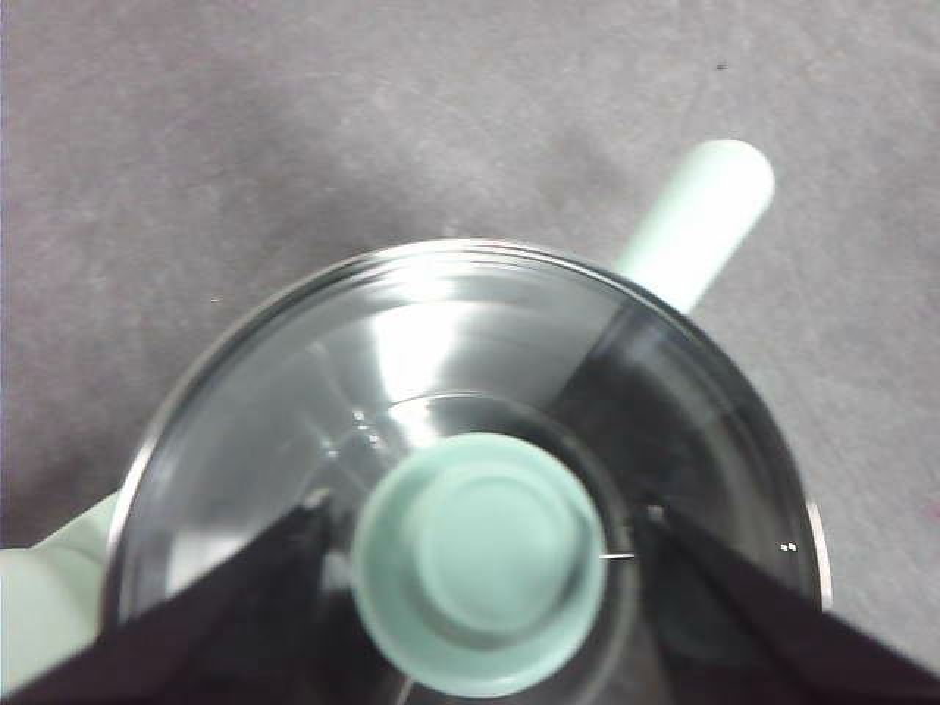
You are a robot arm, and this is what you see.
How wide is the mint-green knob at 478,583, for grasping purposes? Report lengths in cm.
4.7 centimeters.
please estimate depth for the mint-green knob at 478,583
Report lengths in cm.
11.3 centimeters.
